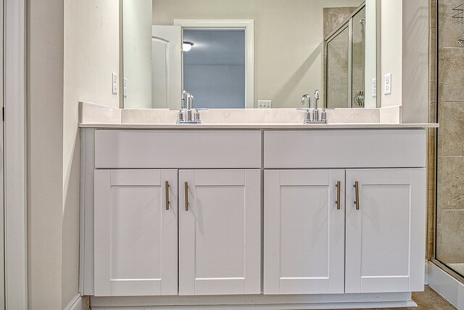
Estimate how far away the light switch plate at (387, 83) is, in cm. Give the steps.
Edges: (387, 73), (387, 95)
Actual size ≈ 11.6 cm
Size in the image = 95 - 73 = 22 px
Focal length ≈ 360 px
Depth = focal length × actual size / size in the image = 360 × 11.6 / 22 = 189.8 cm
